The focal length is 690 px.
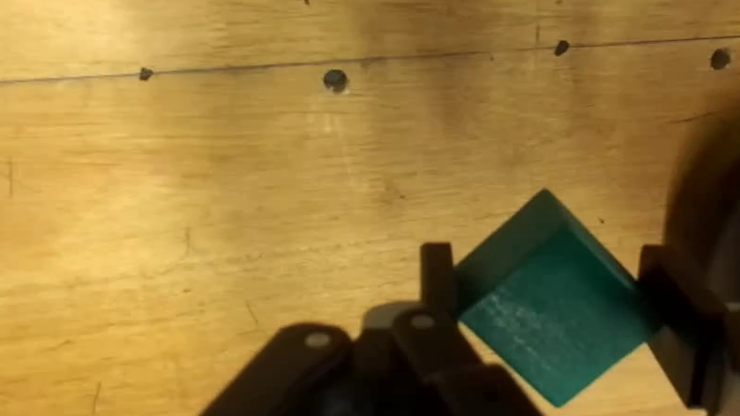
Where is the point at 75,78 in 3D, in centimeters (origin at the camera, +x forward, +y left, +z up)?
(25.3, 10.4, 4.6)

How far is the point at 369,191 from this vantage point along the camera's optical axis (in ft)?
0.920

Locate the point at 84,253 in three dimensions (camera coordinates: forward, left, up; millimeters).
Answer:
(280, 111, -18)

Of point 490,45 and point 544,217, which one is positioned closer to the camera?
point 544,217

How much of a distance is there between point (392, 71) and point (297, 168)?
2.12 inches

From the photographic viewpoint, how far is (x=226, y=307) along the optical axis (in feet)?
0.973

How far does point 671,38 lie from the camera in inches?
10.41

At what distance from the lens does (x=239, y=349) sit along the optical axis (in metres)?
0.306

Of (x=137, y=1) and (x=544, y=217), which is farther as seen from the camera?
(x=137, y=1)

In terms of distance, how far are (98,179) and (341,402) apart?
0.186m

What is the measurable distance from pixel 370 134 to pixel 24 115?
0.125 metres

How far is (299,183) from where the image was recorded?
276 millimetres

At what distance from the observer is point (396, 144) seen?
0.895ft

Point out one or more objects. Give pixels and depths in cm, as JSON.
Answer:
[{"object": "block", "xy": [557, 323], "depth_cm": 14.6}]

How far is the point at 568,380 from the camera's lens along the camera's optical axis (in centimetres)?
15.0

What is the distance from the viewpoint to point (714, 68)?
271 millimetres

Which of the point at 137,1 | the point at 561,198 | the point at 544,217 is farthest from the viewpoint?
the point at 561,198

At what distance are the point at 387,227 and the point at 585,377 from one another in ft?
0.482
